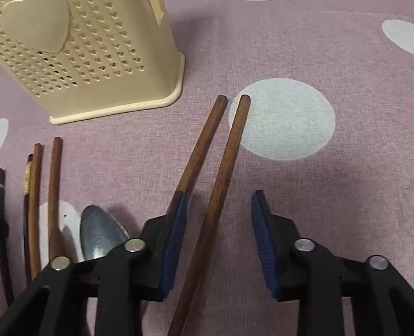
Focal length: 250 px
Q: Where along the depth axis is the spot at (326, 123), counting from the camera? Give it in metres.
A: 0.147 m.
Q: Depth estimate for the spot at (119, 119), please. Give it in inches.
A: 7.3 in.
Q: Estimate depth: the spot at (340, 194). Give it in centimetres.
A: 12.5 cm.
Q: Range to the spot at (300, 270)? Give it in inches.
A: 2.9 in.
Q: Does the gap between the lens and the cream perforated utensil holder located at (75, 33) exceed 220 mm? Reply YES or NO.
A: NO.
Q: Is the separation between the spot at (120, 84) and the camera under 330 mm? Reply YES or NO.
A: YES.
